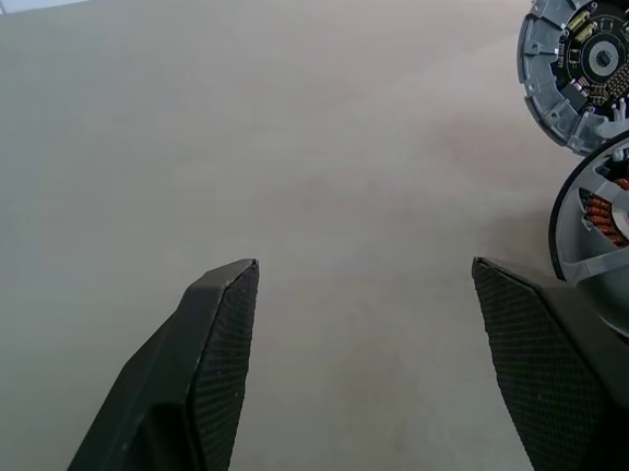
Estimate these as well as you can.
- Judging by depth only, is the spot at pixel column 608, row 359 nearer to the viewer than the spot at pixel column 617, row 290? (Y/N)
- Y
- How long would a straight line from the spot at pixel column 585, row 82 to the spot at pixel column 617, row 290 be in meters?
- 0.104 metres
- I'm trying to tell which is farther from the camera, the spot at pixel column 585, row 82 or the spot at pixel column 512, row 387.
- the spot at pixel column 585, row 82
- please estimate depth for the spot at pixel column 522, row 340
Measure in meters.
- 0.079 metres
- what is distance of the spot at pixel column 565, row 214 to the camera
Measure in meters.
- 0.179 metres
